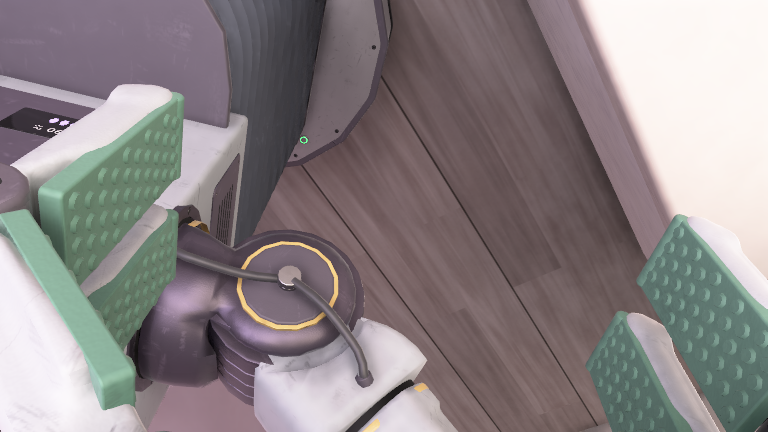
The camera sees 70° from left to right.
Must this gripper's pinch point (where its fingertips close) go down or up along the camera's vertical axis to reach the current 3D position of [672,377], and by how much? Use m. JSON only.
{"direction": "down", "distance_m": 0.029}

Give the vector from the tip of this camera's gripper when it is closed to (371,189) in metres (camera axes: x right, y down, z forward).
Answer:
(-0.041, -0.081, 1.413)

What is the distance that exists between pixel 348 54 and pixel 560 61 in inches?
17.91

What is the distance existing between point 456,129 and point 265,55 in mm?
886

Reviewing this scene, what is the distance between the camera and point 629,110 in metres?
0.453

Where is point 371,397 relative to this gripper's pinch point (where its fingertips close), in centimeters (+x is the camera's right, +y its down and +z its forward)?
(-1.4, 10.4, 20.4)

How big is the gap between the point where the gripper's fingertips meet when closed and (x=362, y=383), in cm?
22.7

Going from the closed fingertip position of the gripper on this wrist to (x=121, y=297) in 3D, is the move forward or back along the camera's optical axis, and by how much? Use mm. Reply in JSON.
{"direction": "back", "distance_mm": 24}

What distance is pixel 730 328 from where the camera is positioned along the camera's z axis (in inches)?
4.07

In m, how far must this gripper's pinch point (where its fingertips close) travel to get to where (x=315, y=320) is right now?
0.233

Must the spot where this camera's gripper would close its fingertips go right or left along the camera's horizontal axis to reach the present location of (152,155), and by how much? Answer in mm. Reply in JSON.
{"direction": "left", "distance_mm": 51}

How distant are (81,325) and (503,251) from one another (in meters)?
1.618

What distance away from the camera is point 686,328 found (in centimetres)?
11.5

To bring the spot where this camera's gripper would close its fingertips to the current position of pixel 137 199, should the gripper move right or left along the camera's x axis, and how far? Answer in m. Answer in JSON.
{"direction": "left", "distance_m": 0.054}

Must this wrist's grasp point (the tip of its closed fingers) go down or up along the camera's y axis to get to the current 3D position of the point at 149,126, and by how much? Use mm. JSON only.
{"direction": "up", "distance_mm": 24}

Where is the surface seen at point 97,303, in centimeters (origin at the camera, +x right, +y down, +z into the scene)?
(-5.4, 1.6, 10.3)

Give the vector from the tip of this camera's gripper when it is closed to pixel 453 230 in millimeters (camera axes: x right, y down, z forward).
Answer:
(195, 35, 1466)

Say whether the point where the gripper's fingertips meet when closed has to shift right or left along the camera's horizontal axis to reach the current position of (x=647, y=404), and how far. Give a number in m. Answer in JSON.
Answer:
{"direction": "right", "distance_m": 0.051}

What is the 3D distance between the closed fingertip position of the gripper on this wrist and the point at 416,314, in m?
1.669

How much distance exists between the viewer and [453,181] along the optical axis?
1.521 metres
